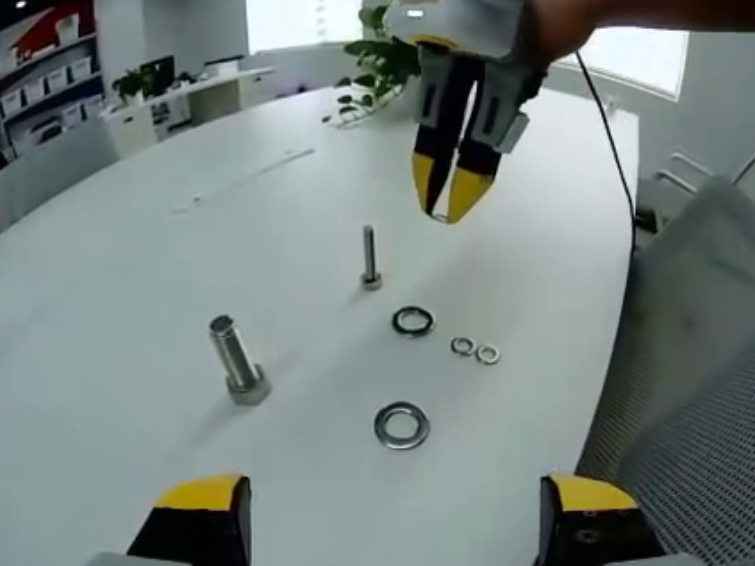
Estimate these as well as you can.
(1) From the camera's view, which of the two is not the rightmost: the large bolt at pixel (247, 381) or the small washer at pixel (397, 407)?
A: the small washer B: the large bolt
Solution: B
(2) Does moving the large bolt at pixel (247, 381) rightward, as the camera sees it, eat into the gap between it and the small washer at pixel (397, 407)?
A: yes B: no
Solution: A
